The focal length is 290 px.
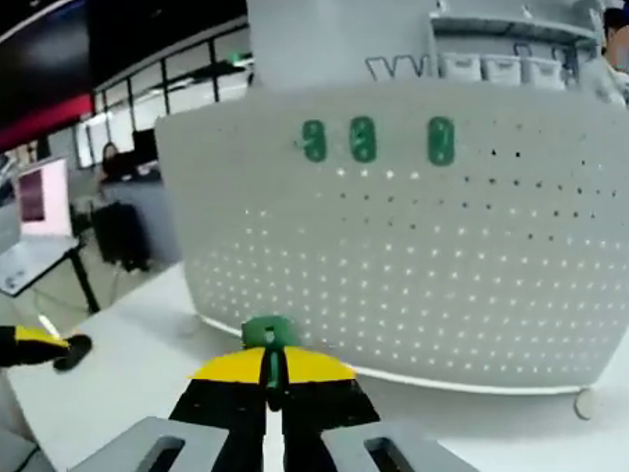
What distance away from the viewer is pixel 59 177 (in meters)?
0.553

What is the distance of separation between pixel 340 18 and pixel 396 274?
2803 millimetres

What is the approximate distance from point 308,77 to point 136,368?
2639mm

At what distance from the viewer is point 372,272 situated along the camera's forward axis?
32.9 centimetres

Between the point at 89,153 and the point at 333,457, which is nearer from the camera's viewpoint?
the point at 333,457

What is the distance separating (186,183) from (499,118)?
1.327 feet

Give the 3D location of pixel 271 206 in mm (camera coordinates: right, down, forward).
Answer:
(-52, -36, 351)

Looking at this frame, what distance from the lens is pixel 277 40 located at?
233.1 centimetres

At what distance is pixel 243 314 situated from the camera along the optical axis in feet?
1.493

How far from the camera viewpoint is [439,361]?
337mm

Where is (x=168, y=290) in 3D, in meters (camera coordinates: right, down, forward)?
(-0.331, 0.133, 0.613)

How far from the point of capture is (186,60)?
11.410 ft

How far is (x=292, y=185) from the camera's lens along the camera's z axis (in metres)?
0.327

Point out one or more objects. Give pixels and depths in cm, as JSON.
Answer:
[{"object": "white perforated mounting plate", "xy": [421, 257], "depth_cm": 29.8}, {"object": "green hook assembly", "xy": [270, 333], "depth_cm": 12.5}]

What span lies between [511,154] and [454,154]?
5.8cm

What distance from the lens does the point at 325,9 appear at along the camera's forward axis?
214.6 cm

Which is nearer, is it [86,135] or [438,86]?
[438,86]

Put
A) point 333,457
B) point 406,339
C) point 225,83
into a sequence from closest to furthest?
point 333,457, point 406,339, point 225,83
